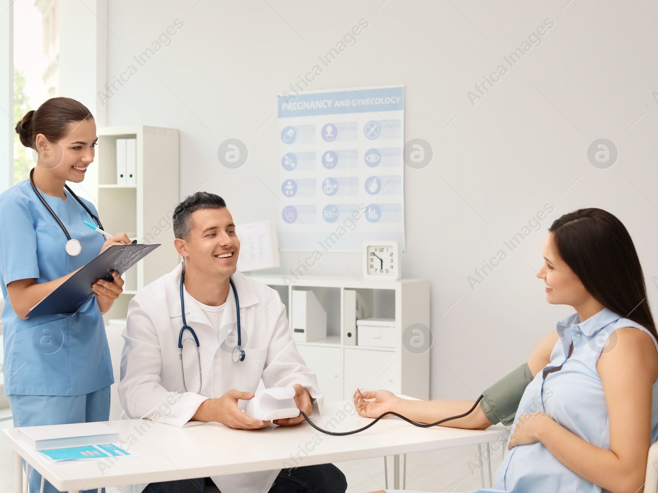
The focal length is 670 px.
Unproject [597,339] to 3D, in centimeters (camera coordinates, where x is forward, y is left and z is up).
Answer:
(145, -58, -20)

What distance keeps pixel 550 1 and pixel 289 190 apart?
1995mm

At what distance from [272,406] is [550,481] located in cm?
65

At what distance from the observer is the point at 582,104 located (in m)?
3.83

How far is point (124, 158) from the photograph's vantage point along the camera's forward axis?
15.4ft

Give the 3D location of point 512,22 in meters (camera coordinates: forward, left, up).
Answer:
(3.97, -1.09, 1.33)

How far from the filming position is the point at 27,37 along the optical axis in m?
4.89

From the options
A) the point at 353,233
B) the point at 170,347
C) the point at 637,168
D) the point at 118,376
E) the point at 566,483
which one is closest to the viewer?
the point at 566,483

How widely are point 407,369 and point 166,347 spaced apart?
7.61 ft

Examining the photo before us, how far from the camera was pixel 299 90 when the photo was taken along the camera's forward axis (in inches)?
179

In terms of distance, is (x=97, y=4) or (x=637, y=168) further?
(x=97, y=4)

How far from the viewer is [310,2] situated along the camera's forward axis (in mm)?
4511

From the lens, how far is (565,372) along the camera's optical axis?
1.48 metres

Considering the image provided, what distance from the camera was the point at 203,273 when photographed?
2.01 metres

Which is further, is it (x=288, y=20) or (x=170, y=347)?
(x=288, y=20)

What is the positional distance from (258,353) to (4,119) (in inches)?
145

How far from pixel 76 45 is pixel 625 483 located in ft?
16.4

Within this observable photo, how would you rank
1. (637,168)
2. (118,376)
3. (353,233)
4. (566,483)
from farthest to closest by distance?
(353,233)
(637,168)
(118,376)
(566,483)

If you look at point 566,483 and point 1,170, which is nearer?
point 566,483

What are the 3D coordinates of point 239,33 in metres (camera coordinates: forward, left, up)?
(4.75, 0.63, 1.51)

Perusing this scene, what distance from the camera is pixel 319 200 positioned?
448 centimetres

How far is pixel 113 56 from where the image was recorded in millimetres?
5156

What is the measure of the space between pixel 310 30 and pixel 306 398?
331cm
